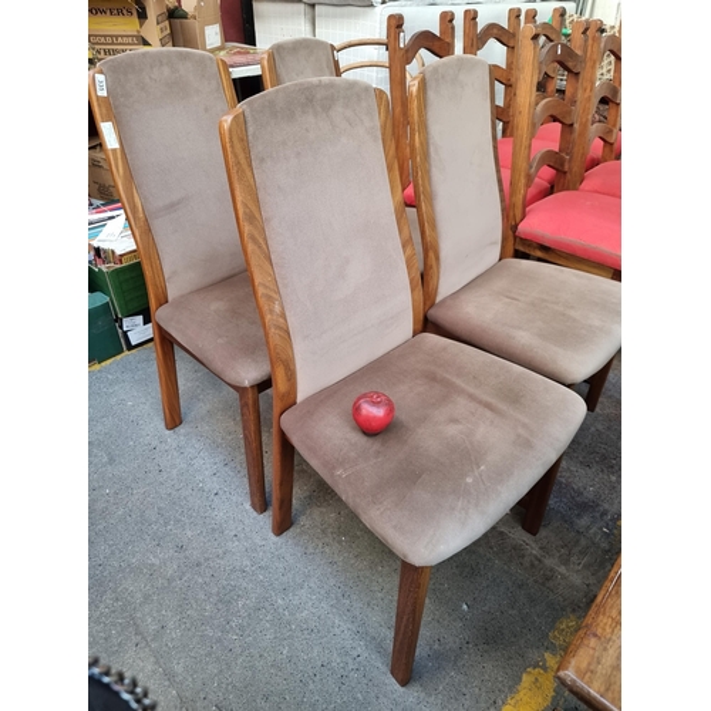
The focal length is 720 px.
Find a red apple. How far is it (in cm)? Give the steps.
Position in the image: (373, 411)
Edges: (364, 431), (381, 393)
Size in the image = √((381 − 364)² + (431 − 393)²) = 42 px
Actual size ≈ 6.9 cm
Distance from the camera = focal length × actual size ÷ size in the image = 720 × 6.9 ÷ 42 = 118.3 cm
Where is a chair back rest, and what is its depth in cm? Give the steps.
Position in the image: (323, 229)
Edges: (303, 81), (340, 377)
Size in the image = √((340 − 303)² + (377 − 81)²) = 298 px
Actual size ≈ 51.8 cm
Distance from the camera = focal length × actual size ÷ size in the image = 720 × 51.8 ÷ 298 = 125.2 cm
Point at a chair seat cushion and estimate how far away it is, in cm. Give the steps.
Position in the image: (437, 442)
Edges: (312, 465), (582, 417)
Size in the image = √((582 − 312)² + (465 − 417)²) = 274 px
Actual size ≈ 45.8 cm
Distance from the camera = focal length × actual size ÷ size in the image = 720 × 45.8 ÷ 274 = 120.4 cm
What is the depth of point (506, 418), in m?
1.24
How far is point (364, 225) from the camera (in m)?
1.32
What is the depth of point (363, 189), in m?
1.31
